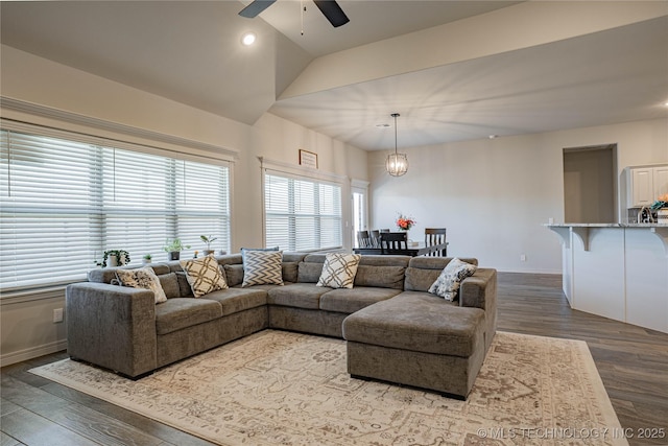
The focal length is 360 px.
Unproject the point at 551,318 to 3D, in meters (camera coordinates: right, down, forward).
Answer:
(2.49, 1.09, 4.14)

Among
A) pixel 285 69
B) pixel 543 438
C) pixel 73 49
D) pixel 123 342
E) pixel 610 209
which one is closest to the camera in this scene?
pixel 543 438

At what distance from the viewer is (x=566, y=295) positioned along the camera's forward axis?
5113 millimetres

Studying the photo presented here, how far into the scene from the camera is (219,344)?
3.33 meters

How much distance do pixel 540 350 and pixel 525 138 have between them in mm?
5607

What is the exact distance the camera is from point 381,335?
8.09 feet

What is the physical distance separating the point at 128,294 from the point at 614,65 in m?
5.47

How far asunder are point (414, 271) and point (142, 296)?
2475 millimetres

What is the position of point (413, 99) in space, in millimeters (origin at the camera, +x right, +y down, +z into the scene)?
(1155, -1782, 5230)

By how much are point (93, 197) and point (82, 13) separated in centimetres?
167

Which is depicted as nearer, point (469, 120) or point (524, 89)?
point (524, 89)

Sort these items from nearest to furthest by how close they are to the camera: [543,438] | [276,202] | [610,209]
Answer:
[543,438] → [276,202] → [610,209]

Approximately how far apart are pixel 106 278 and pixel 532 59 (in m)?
4.80

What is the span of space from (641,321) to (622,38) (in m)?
2.87

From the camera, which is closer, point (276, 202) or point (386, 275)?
point (386, 275)

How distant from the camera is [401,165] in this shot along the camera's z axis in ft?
20.1

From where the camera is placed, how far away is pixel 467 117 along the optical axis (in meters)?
6.16

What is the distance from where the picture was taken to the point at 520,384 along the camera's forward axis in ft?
8.06

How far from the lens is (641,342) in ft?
10.8

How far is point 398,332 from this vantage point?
240 cm

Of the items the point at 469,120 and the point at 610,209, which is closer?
the point at 469,120

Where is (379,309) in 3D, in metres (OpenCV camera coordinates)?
(0.35, 0.66, 2.76)

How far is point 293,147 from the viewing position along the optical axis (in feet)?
21.1
